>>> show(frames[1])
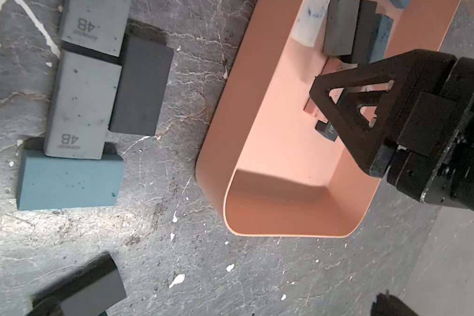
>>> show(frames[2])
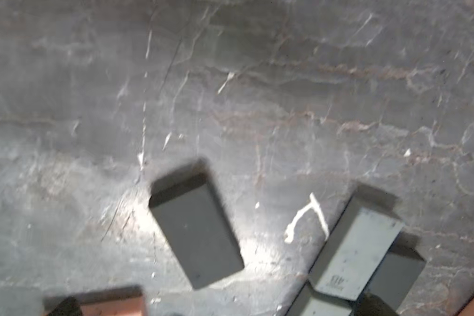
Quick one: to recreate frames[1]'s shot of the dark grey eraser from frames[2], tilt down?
Yes.
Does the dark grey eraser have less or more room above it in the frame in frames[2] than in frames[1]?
More.
